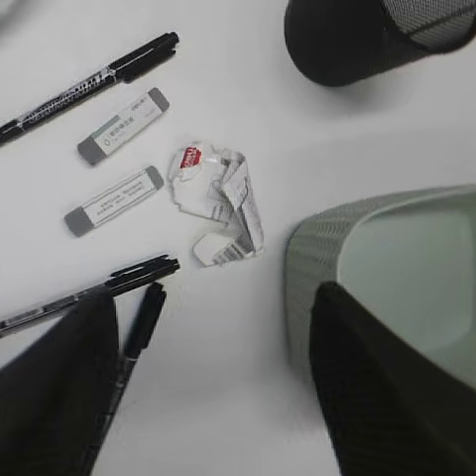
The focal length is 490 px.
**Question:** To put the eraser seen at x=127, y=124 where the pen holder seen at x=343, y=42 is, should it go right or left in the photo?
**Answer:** right

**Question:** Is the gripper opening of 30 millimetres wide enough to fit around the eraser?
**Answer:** yes

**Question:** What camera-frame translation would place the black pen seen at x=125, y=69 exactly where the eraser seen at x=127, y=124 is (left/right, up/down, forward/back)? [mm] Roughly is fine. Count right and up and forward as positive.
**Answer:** [1, -34, 0]

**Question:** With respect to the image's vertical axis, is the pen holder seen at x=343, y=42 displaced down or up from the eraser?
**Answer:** up

